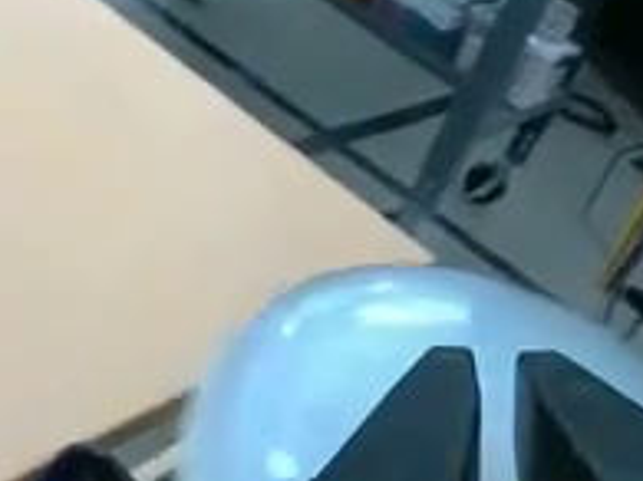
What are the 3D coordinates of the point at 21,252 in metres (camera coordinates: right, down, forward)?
(-0.219, 0.008, 0.804)

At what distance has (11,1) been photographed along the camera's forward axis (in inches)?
43.45

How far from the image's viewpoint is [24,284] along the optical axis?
776 mm

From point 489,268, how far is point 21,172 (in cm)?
168.3

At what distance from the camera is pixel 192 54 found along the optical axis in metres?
2.733

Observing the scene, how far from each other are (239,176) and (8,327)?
1.043ft

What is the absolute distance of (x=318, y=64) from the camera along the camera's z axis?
117.23 inches

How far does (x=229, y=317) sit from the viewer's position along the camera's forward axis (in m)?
0.836

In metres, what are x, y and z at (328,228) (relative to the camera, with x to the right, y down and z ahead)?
(0.008, -0.011, 0.988)

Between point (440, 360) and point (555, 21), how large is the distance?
2383mm

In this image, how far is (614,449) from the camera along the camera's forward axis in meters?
0.079

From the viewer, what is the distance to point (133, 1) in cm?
285.0

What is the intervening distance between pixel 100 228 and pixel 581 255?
1.995 m

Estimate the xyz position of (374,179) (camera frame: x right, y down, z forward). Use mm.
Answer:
(133, -150, 2593)

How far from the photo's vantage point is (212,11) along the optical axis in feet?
9.821

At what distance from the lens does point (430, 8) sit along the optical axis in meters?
2.468
